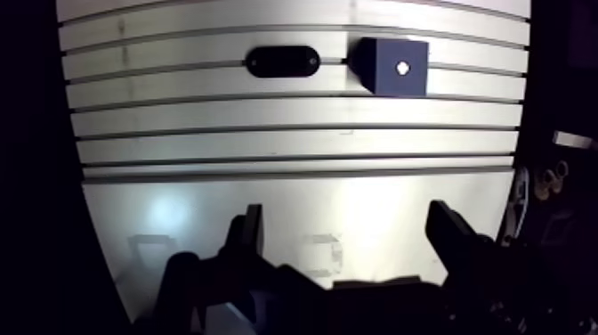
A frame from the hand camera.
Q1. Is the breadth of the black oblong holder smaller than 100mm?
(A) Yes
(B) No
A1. A

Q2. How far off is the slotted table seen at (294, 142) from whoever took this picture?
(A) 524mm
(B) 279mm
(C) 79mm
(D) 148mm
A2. A

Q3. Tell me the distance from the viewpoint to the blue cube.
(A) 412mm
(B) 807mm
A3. A

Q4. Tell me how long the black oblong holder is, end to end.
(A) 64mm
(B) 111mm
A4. B

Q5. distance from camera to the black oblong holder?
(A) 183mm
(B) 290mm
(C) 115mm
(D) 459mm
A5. D

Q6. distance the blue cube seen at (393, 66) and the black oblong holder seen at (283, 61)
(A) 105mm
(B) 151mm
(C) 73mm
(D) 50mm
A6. B

